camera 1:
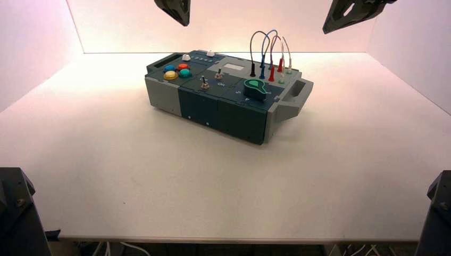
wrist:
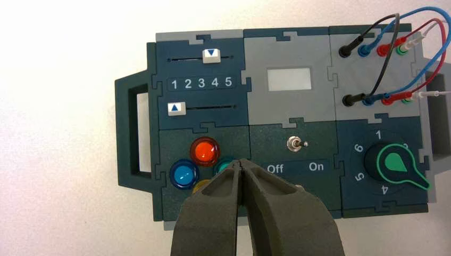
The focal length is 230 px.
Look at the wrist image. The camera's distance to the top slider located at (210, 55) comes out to 10 in.
